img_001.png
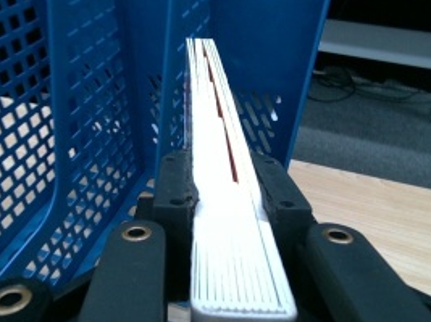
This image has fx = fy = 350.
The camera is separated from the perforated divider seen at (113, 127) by 33.6 centimetres.
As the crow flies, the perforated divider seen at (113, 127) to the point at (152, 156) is 8.4 centimetres.
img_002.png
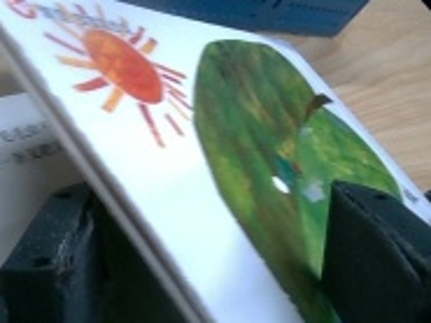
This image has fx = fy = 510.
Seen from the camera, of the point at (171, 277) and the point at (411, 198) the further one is the point at (411, 198).
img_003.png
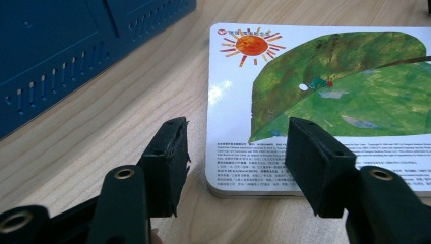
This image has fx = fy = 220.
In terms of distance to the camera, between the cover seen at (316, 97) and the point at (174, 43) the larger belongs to the point at (174, 43).
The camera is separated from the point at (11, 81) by 11.1 centimetres.
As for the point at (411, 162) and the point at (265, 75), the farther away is the point at (265, 75).
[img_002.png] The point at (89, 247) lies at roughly 8.4 centimetres from the camera.
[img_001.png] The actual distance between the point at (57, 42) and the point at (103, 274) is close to 21.7 centimetres.
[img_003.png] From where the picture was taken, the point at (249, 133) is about 12.1 centimetres away.
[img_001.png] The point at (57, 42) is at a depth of 23.1 centimetres.
